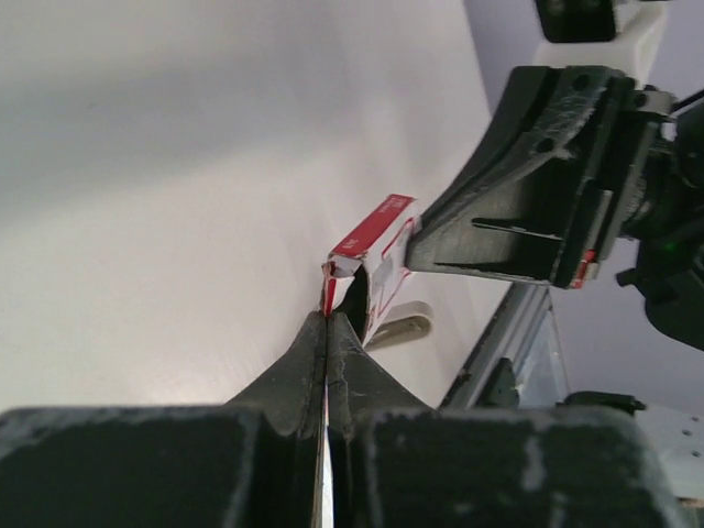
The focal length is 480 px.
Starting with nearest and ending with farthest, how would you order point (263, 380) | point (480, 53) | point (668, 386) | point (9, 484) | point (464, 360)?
1. point (9, 484)
2. point (263, 380)
3. point (464, 360)
4. point (480, 53)
5. point (668, 386)

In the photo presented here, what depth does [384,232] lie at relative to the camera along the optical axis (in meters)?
0.17

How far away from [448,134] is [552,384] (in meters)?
0.44

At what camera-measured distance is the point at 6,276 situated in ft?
0.59

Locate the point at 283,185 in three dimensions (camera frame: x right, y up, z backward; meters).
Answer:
(-0.045, 0.051, -0.308)

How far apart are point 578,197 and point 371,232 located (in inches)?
4.48

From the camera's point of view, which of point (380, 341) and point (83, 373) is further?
point (380, 341)

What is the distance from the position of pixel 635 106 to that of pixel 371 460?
0.772 feet

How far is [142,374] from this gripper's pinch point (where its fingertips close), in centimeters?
12.4

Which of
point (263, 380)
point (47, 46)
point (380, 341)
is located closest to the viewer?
point (263, 380)

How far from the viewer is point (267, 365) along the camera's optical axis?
287 mm

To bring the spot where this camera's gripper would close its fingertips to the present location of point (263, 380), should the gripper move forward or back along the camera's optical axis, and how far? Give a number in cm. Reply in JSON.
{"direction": "back", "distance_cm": 5.8}

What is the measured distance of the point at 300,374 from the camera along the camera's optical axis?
9.3 centimetres

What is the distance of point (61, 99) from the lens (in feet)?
0.66

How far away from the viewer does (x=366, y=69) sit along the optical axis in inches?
15.44

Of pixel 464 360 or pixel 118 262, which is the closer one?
pixel 118 262

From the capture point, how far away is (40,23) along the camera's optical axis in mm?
196

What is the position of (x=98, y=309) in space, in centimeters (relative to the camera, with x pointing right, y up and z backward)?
(-11.5, -2.1, -20.9)

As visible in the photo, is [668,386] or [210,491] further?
[668,386]

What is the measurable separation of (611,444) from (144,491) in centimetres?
3.2

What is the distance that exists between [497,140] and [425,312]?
0.395ft

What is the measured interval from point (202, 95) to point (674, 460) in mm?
442

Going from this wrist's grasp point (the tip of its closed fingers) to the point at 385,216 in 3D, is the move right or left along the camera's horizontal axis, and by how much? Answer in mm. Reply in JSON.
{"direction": "right", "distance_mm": 21}

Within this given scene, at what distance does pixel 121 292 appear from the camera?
0.715 feet

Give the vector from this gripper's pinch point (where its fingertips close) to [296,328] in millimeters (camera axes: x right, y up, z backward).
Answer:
(-28, -23, -159)

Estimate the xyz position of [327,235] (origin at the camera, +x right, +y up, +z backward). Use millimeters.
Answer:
(-18, 20, -338)

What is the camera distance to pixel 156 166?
0.24 meters
